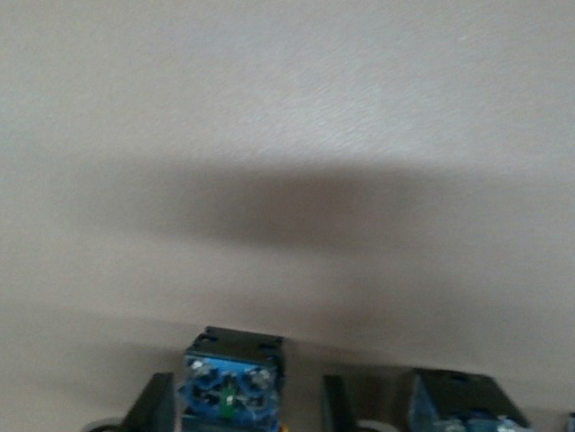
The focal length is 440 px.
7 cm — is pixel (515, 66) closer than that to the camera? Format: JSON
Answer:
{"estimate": false}
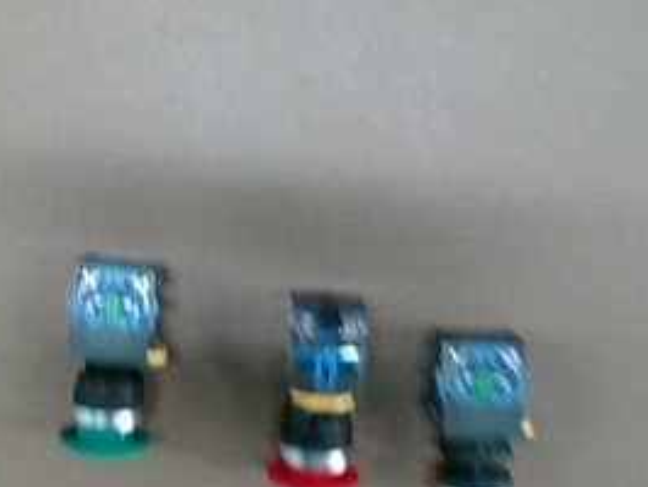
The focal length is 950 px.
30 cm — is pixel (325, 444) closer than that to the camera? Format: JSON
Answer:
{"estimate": false}
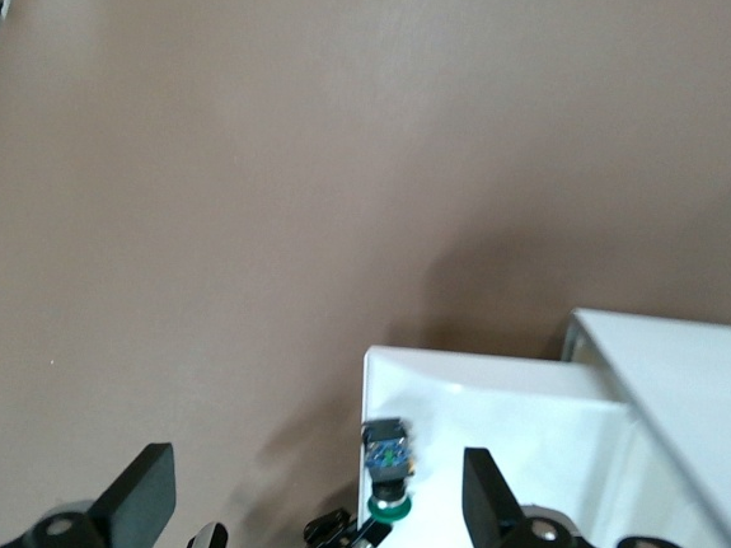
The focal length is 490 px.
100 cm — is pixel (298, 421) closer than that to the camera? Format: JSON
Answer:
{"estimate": true}
